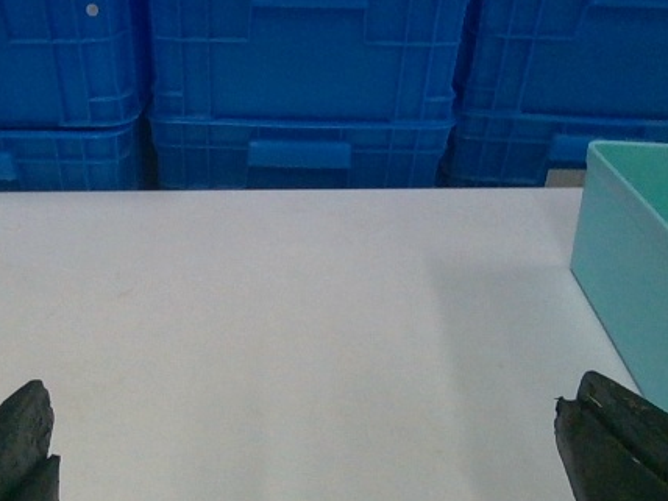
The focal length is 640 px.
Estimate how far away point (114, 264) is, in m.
0.51
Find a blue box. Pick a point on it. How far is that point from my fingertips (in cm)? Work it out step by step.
Where the fingertips would meet: pixel (317, 390), depth ≈ 10.0 cm
Blue box: pixel (333, 28), depth ≈ 59.6 cm
Ahead = object depth - fingertip depth = 59.6 - 10.0 = 49.6 cm
Right of the fingertips ≈ 5.8 cm
Down from the fingertips ≈ -22.8 cm
Total distance = √(ahead² + right² + down²) = √(49.6² + 5.8² + (-22.8)²) = 54.9 cm
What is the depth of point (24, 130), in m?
0.60
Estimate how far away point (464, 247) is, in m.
0.53
